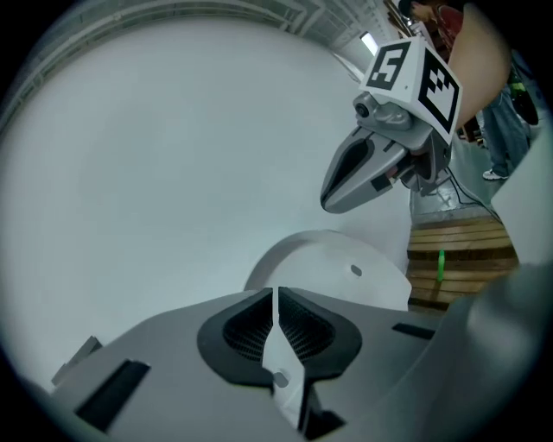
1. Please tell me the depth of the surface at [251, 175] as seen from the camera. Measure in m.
Estimated at 0.280 metres.
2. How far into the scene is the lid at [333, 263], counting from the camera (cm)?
Close to 25.2 centimetres.
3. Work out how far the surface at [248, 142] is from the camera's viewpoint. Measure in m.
0.283 metres, roughly.
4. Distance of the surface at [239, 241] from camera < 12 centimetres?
No
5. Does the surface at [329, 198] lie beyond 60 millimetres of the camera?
Yes
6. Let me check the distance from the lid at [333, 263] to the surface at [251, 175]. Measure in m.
It comes to 0.260 metres.
